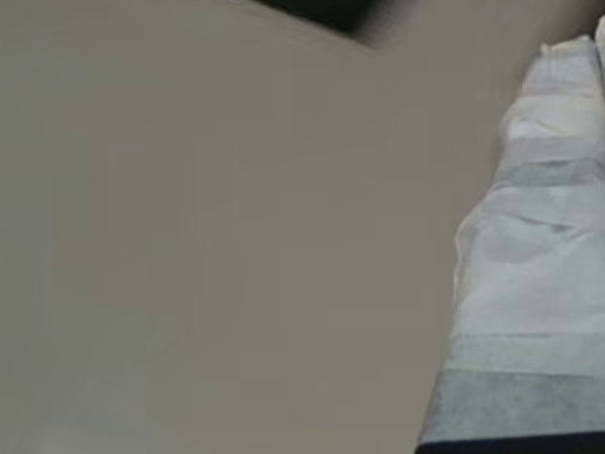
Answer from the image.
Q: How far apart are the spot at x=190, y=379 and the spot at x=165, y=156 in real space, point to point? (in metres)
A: 0.101 m
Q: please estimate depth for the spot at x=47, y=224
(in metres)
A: 0.410 m
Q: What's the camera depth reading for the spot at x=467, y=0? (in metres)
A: 0.441 m
